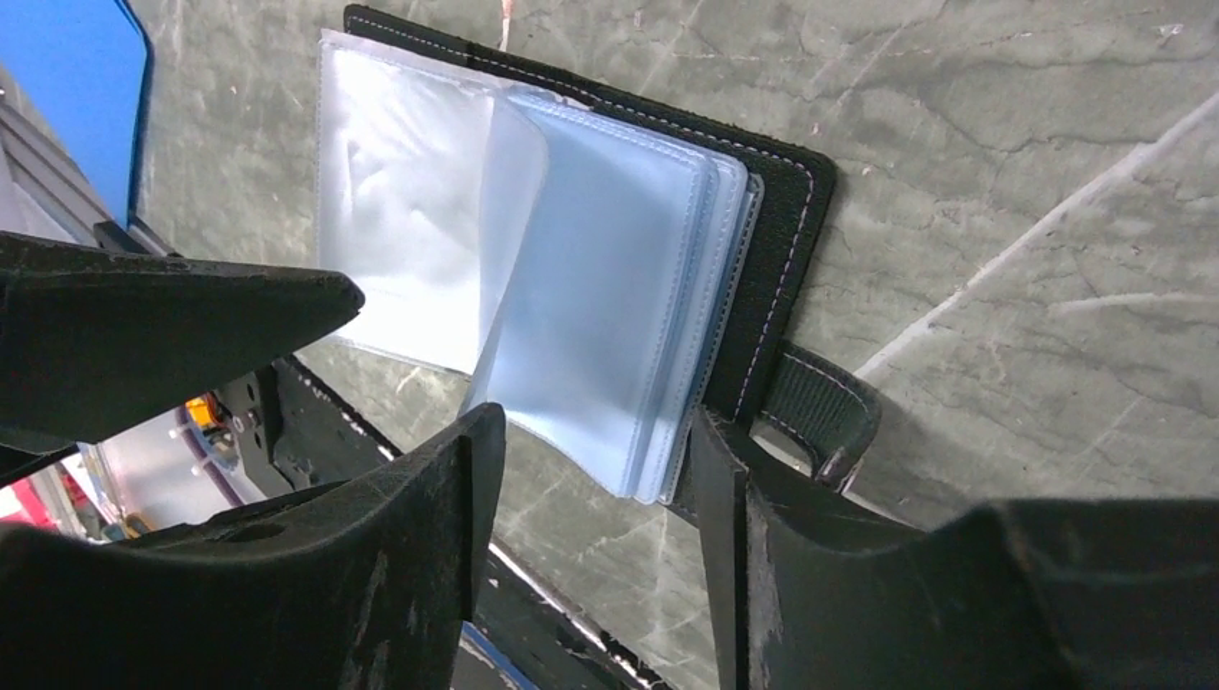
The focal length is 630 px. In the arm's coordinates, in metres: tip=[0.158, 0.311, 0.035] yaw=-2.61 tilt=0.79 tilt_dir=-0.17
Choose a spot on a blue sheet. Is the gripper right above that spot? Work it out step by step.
Blue sheet: pixel (74, 46)
Going straight down, the gripper lands at: (629, 400)
Offset right in the image ≈ -0.359 m
Offset up in the image ≈ 0.095 m
Image right, in the arm's axes = (cos(yaw), sin(yaw)) = (cos(-2.61), sin(-2.61)) = (-0.862, -0.507)
Image up, in the arm's axes = (-sin(yaw), cos(yaw)) = (0.507, -0.862)
Move = offset right × image right + offset up × image up = -0.359 × (-0.862, -0.507) + 0.095 × (0.507, -0.862) = (0.358, 0.100) m
Goal = tip + move = (0.158, 0.311) + (0.358, 0.100) = (0.516, 0.411) m
Length of the move = √(0.358² + 0.100²) = 0.372 m
Lined up (within 0.02 m)? 0.372 ≥ 0.02, so no
